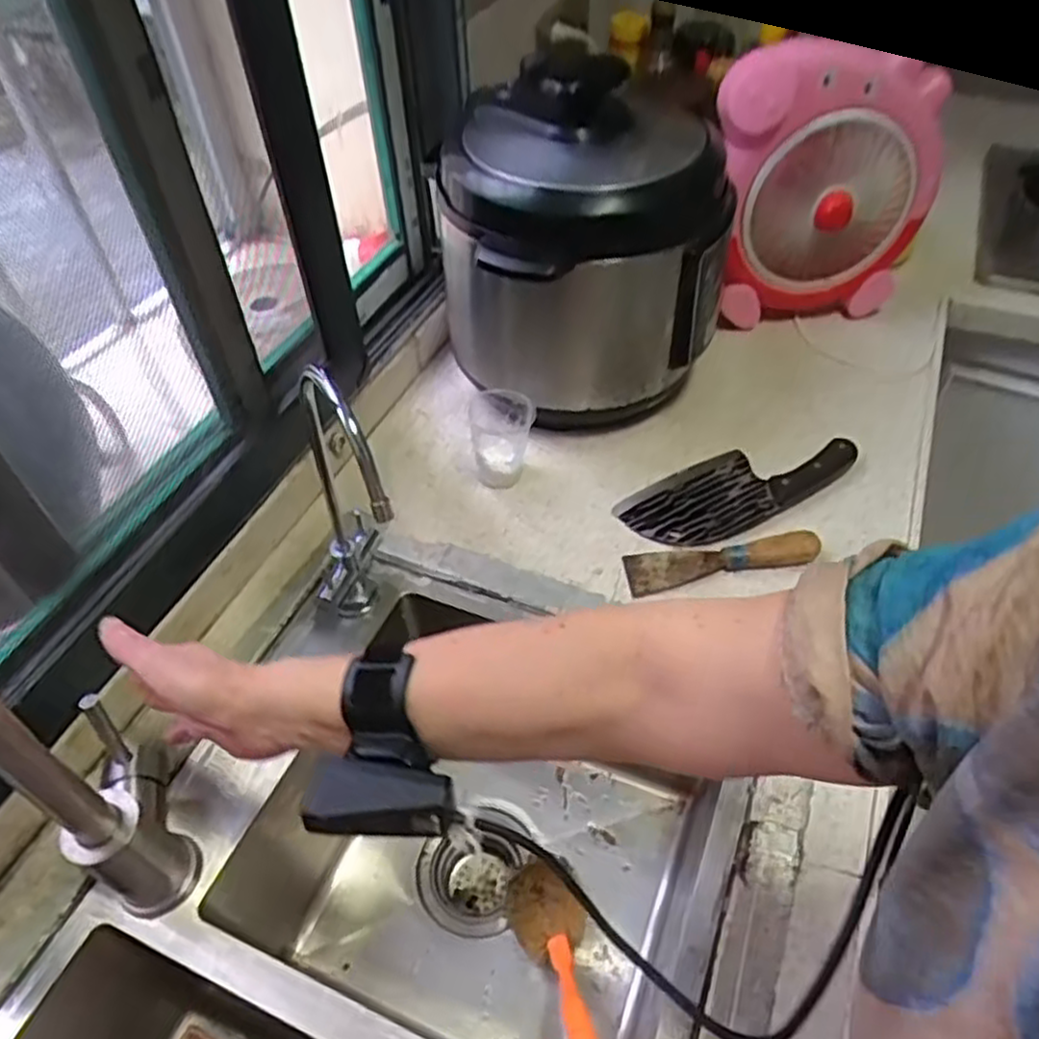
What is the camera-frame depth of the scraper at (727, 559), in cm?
69.3
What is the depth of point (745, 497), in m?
0.744
